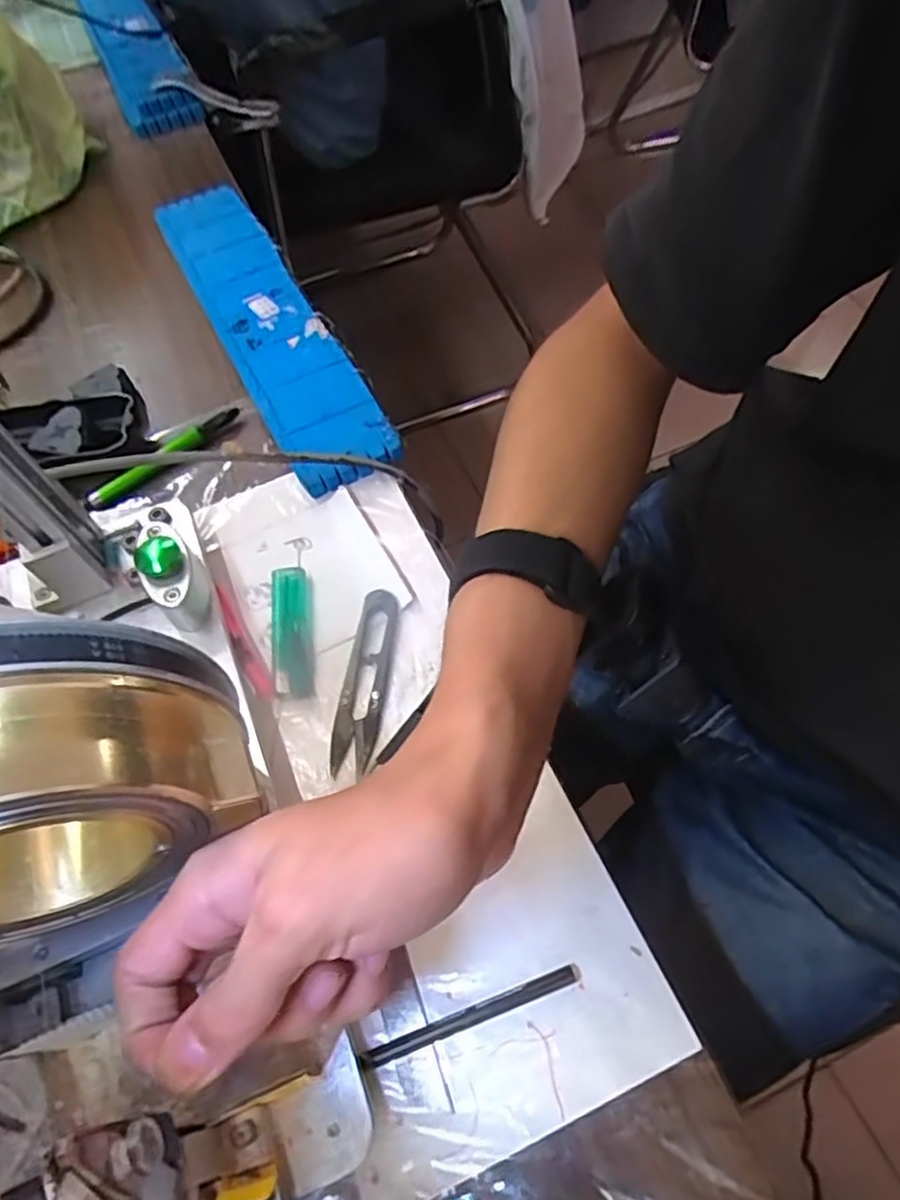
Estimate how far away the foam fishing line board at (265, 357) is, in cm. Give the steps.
Edges: (191, 196), (361, 476)
Actual span ≈ 24.2 cm
Apparent span = √((361 - 191)² + (476 - 196)²) = 328 px
Focal length ≈ 700 px
Distance from the camera = focal length × actual span / apparent span = 700 × 24.2 / 328 = 51.6 cm
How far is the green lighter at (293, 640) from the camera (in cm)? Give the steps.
Edges: (290, 567), (294, 699)
Actual span ≈ 7.2 cm
Apparent span = √((294 - 290)² + (699 - 567)²) = 132 px
Distance from the camera = focal length × actual span / apparent span = 700 × 7.2 / 132 = 38.2 cm
